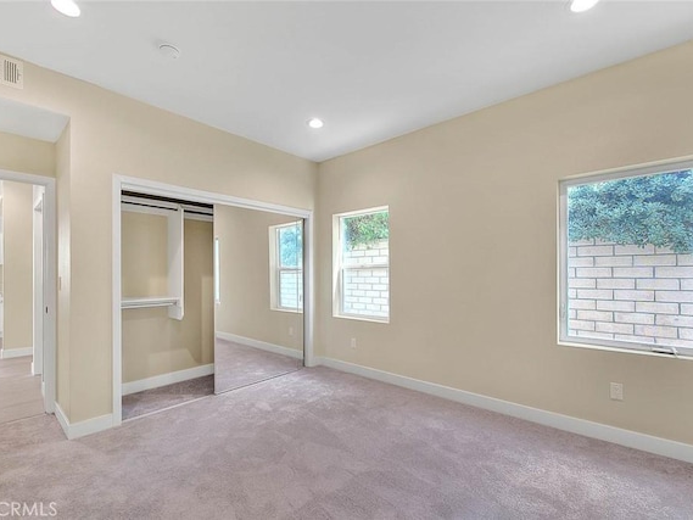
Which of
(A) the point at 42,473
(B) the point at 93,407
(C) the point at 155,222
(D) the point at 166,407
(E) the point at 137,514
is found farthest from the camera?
(C) the point at 155,222

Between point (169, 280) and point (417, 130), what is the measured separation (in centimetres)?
339

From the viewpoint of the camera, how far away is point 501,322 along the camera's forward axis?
308 centimetres

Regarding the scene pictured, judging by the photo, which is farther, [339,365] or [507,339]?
[339,365]

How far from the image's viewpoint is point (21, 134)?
9.50ft

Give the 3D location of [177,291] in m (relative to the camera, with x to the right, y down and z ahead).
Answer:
(-2.00, 0.37, 3.83)

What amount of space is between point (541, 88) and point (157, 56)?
314 cm

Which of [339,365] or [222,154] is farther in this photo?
[339,365]

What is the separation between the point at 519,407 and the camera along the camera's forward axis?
2.96 meters

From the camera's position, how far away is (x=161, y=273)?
3.87 meters

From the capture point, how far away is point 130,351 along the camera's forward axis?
358cm

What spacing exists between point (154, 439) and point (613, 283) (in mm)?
3889

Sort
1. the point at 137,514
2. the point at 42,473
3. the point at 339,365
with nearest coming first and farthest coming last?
1. the point at 137,514
2. the point at 42,473
3. the point at 339,365

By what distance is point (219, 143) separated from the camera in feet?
11.9

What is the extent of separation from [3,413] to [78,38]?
340 cm

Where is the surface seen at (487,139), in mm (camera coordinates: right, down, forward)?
(1383, -1181, 3195)

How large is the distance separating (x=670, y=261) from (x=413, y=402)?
7.92ft

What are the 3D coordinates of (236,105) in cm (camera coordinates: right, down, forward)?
(-105, -148, 311)

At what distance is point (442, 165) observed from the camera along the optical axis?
3512 millimetres

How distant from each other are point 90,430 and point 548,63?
4.69 metres

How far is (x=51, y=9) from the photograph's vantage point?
195 cm

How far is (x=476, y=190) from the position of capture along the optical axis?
3.26m

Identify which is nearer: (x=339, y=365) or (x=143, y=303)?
(x=143, y=303)
